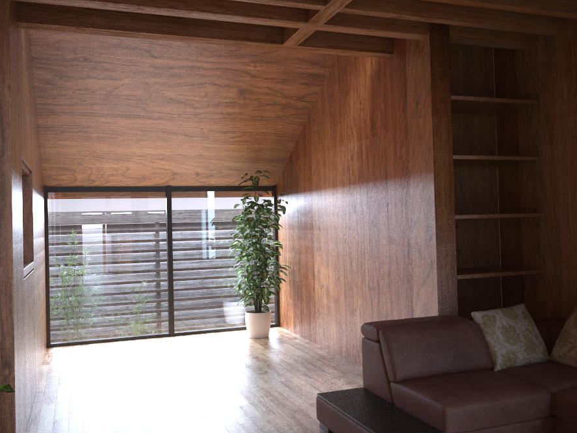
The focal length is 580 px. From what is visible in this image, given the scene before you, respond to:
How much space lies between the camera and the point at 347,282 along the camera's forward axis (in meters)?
4.76

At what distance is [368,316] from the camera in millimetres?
4423

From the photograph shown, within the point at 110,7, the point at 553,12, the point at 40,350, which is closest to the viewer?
the point at 110,7

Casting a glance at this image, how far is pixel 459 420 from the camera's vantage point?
259 centimetres

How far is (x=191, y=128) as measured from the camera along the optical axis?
5282 millimetres

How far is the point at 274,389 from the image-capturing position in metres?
3.96

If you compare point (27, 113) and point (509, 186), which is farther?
point (509, 186)

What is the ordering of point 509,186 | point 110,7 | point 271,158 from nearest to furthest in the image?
point 110,7 < point 509,186 < point 271,158

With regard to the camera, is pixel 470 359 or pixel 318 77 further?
pixel 318 77

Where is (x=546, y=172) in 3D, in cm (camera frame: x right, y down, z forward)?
(171, -29, 382)

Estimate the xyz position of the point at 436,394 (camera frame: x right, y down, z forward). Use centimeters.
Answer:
(70, 84, 273)

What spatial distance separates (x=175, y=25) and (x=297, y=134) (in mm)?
2354

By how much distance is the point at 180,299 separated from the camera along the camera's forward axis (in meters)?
6.02

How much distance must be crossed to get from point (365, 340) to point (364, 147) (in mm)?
1696

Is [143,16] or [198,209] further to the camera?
[198,209]

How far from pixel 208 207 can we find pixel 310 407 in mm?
3054

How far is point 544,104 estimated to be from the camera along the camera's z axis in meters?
3.83

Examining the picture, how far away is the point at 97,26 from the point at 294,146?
110 inches

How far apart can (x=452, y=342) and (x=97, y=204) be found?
391 centimetres

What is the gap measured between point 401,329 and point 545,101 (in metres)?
1.89

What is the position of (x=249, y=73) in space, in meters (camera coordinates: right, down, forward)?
(-0.33, -1.21, 4.84)

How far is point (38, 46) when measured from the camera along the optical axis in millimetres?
4173

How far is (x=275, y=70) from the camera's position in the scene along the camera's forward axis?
4.87 metres
